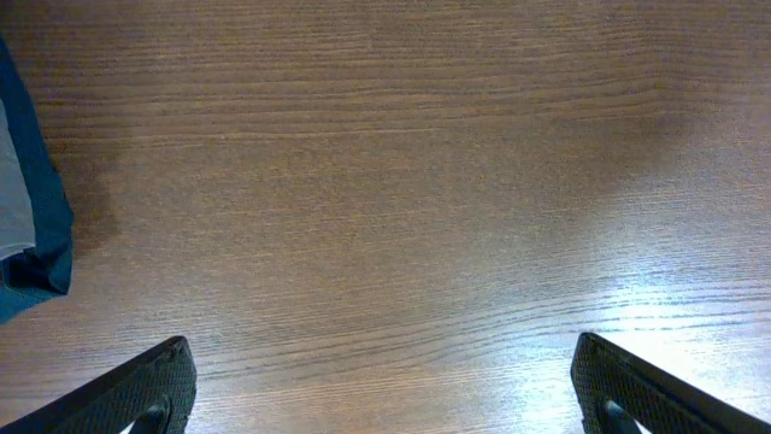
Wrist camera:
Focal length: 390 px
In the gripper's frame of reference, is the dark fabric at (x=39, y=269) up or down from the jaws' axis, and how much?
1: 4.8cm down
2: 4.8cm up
1: 4.8cm down
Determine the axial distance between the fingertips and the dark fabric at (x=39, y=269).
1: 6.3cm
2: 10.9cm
2: 10.9cm
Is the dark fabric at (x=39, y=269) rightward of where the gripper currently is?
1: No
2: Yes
1: No
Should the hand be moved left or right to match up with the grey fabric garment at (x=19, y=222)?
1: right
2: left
2: left
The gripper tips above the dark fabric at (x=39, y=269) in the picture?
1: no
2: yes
1: no
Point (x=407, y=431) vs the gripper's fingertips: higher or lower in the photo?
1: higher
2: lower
2: lower
